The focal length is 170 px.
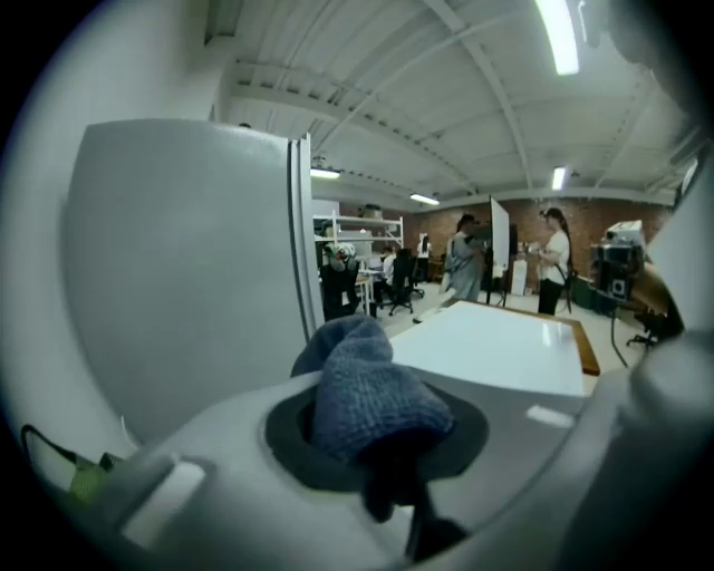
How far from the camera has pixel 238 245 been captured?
286mm

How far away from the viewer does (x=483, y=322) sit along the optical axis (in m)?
0.313

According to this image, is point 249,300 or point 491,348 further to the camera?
point 249,300

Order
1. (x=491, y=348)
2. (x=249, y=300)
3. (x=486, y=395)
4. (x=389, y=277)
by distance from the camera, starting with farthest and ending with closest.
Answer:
(x=389, y=277) > (x=249, y=300) > (x=491, y=348) > (x=486, y=395)

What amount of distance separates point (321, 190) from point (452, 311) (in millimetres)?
3733

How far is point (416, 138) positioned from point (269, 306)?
301.1 centimetres

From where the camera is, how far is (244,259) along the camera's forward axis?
0.298 meters

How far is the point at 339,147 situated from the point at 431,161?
1588 millimetres

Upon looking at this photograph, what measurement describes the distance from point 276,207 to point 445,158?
11.802ft

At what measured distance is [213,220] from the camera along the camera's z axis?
0.243 m

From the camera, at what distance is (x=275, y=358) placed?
14.21 inches

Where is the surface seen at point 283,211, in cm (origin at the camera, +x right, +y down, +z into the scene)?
(-18.6, -17.0, 35.0)

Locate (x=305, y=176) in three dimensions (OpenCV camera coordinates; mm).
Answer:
(-150, -274, 371)

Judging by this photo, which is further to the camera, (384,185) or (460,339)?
(384,185)

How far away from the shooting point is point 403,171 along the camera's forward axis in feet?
10.456

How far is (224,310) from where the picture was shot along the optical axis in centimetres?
27.4

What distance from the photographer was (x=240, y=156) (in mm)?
254

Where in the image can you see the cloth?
[369,389]
